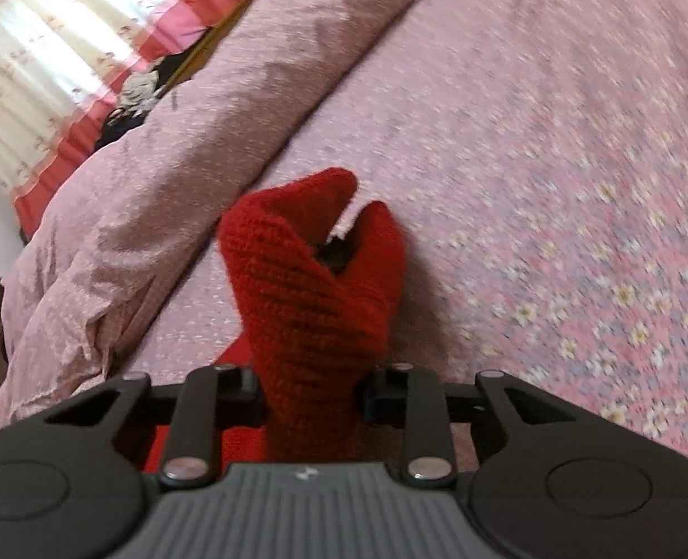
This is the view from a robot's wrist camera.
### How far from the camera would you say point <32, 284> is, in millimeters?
954

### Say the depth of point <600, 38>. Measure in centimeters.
21.0

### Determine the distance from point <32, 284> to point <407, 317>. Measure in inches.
46.1

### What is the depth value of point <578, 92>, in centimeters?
20.9

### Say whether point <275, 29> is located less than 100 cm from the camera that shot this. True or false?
True.

